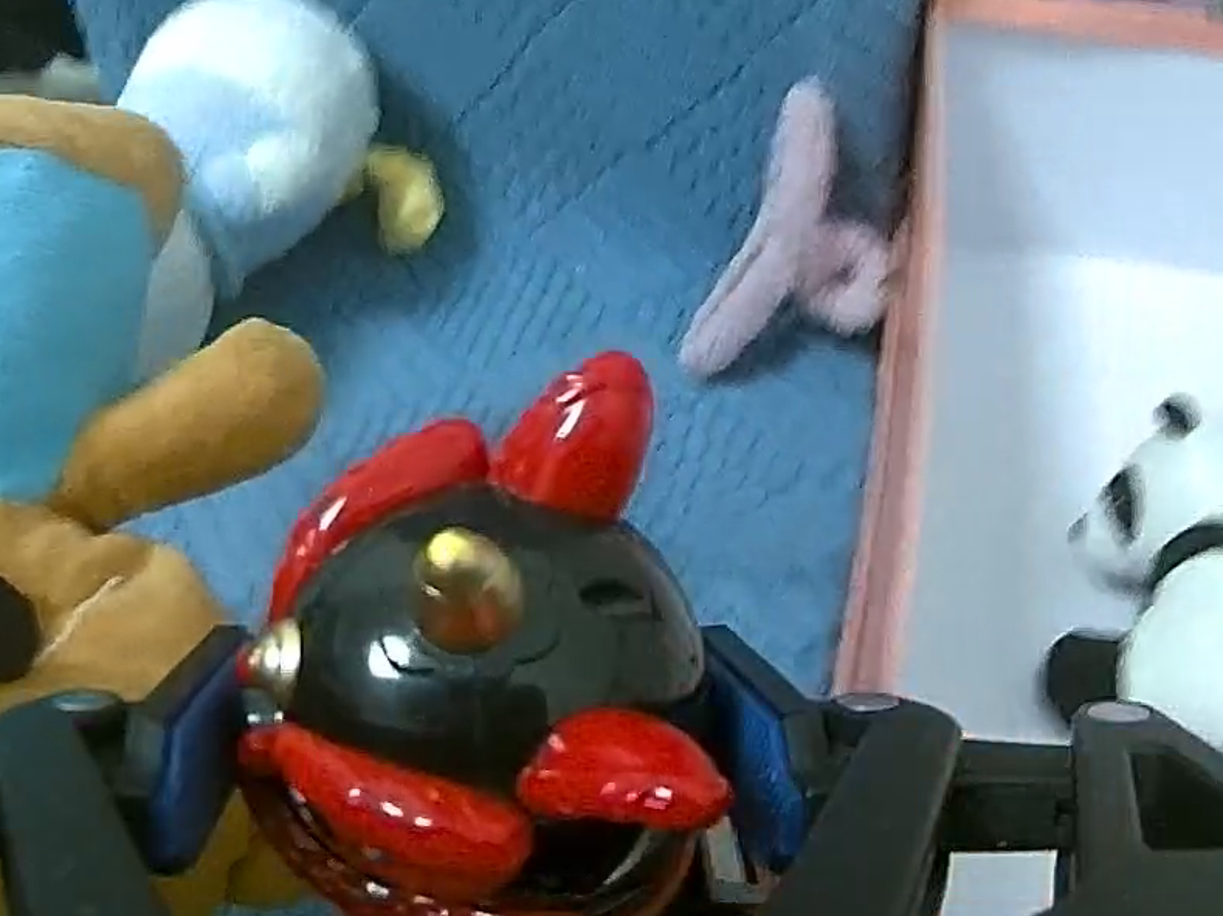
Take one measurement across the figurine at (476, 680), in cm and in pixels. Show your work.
Actual span ~ 4.7 cm
Edges: (247, 729), (699, 634)
Span in pixels = sqrt((699 - 247)**2 + (729 - 634)**2) = 462 px
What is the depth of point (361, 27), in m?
0.441
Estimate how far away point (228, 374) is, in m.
0.228
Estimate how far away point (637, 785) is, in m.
0.095
